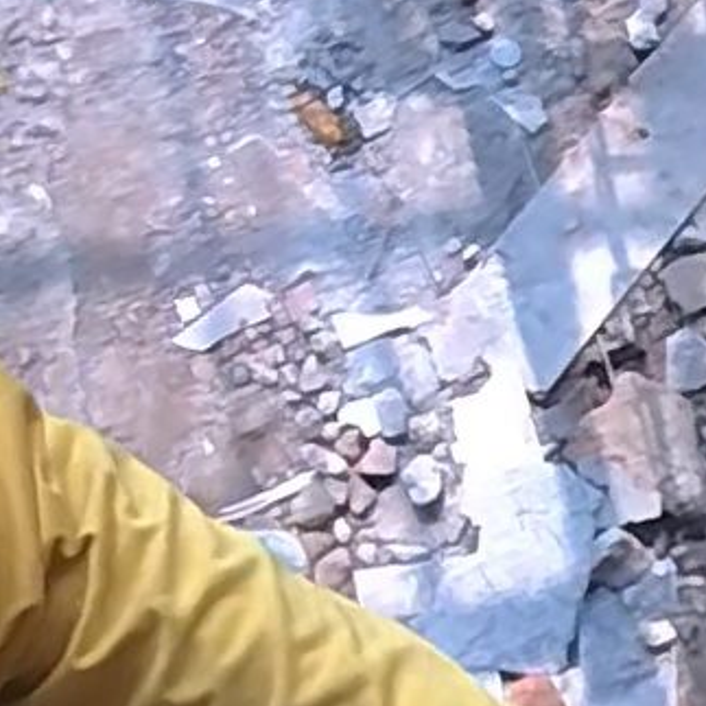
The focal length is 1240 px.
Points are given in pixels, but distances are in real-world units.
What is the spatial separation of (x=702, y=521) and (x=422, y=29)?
733 millimetres

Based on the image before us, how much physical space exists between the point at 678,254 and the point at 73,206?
80.3 cm

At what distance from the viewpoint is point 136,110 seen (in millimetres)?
1648

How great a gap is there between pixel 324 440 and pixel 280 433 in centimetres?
5.6

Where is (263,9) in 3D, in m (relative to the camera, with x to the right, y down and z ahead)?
(-0.122, -0.467, 1.652)

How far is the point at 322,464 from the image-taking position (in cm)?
159.1

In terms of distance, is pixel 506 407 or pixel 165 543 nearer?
pixel 165 543

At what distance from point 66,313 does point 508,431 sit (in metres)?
0.590

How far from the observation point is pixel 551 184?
5.254 ft

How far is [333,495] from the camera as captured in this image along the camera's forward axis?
5.199ft

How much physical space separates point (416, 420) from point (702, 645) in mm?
447

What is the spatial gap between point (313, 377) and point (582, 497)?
1.205 ft

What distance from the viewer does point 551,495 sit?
1.559 meters

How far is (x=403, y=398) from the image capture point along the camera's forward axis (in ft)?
5.184

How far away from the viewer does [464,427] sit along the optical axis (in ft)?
5.159

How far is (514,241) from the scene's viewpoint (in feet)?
5.224

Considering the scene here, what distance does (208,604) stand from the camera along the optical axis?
0.423 meters

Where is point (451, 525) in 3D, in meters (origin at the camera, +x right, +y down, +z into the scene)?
(0.123, 0.211, 1.572)

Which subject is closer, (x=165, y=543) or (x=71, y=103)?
(x=165, y=543)

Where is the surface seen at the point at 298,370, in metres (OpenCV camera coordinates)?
(-0.069, 0.020, 1.600)
